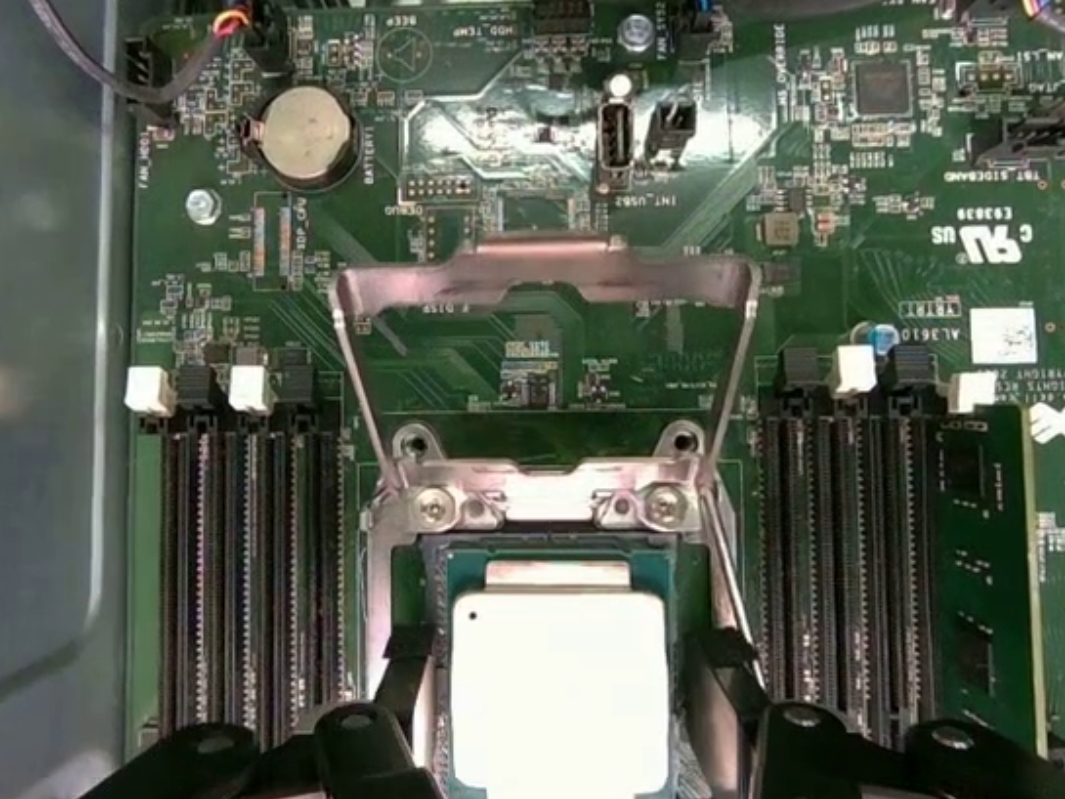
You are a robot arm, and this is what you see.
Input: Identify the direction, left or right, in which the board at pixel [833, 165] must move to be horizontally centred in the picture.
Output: Left.
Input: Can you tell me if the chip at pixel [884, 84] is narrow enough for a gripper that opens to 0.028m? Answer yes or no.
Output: Yes.
